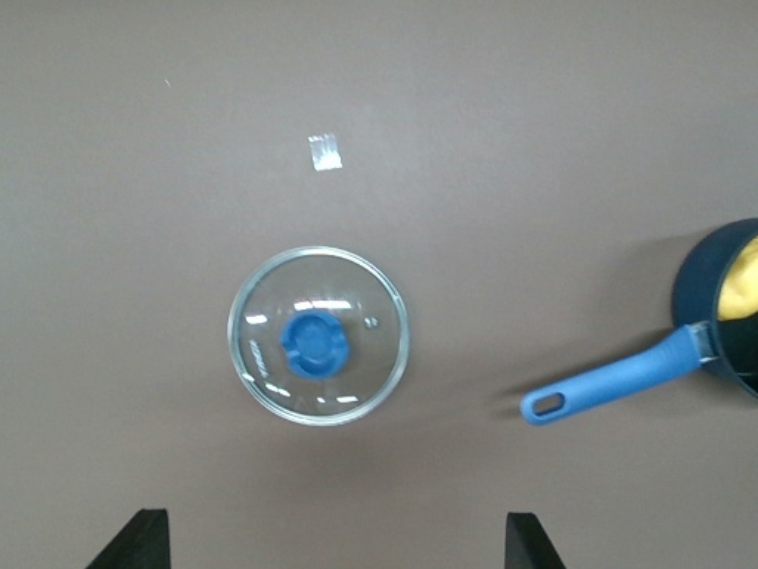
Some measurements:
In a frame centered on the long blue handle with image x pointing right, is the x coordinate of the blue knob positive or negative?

Negative

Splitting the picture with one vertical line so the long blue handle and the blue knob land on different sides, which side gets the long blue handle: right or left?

Right

